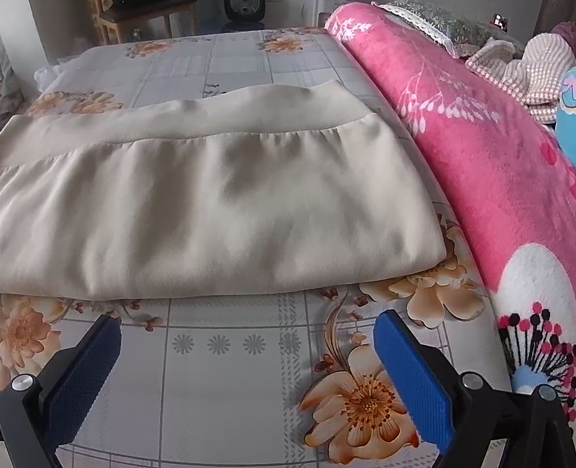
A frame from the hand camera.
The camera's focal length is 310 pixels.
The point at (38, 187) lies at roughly 0.231 m from the camera.
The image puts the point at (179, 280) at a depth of 0.207 m.
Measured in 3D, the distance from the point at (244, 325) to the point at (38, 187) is 0.238 m.
